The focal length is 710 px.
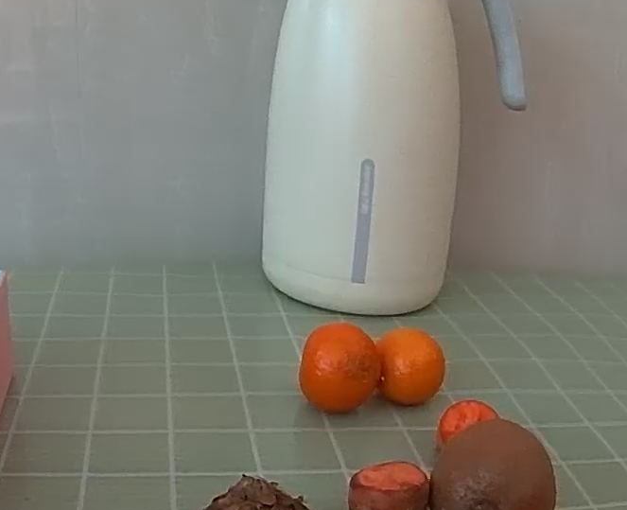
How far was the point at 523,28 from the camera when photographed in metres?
0.548

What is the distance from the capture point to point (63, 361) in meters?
0.360

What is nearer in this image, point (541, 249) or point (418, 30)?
point (418, 30)

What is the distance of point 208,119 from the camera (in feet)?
1.720

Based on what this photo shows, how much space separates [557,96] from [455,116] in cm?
17.3

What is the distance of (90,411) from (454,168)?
0.281m

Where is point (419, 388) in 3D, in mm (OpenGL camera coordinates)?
(53, -63, -341)

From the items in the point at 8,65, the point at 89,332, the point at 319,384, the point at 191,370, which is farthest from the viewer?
the point at 8,65

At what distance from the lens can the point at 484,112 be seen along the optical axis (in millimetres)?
561

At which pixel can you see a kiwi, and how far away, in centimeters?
[492,484], 23.1 centimeters

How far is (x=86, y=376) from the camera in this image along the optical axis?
0.347 meters

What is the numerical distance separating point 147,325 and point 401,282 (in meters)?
0.162

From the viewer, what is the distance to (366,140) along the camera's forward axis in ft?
1.387

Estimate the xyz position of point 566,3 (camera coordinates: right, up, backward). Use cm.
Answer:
(22.1, 21.9, -54.9)

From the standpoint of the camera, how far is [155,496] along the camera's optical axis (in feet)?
0.851

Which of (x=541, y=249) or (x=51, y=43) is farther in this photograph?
(x=541, y=249)

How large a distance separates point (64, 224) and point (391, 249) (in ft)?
0.828

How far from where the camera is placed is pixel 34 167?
0.506 meters
